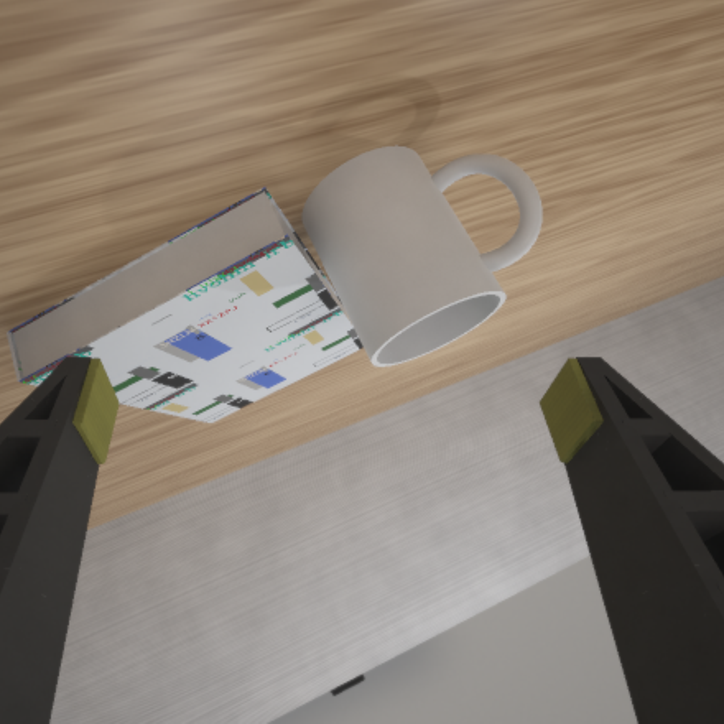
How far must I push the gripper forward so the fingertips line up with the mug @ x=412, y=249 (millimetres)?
roughly 119 mm
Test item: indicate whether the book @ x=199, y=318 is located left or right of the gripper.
left
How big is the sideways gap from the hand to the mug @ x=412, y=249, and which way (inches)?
2 in to the right
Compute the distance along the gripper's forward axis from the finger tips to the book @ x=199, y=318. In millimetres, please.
roughly 123 mm
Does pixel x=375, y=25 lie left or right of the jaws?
right
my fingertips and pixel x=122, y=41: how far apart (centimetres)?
roughly 13 cm
